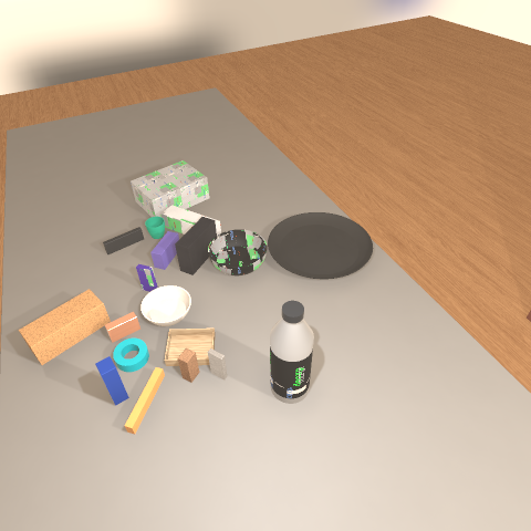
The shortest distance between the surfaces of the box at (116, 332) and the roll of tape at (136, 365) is 23 millimeters.
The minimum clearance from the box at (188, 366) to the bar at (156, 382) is 32 millimeters.
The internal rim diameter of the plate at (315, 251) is 223 millimeters.
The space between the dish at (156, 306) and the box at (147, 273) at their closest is 13 millimeters.
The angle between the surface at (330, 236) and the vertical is 90 degrees.
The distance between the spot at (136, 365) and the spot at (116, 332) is 83 millimeters.
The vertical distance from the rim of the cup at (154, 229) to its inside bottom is 34 millimeters.
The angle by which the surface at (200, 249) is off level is 90 degrees.
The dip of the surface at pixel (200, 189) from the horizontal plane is 90 degrees.
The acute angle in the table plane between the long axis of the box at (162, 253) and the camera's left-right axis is 71 degrees.
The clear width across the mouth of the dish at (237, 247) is 121 millimeters.
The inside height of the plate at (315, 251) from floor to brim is 16 millimeters.
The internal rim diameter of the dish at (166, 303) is 92 millimeters.
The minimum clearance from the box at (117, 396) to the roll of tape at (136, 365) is 29 millimeters.
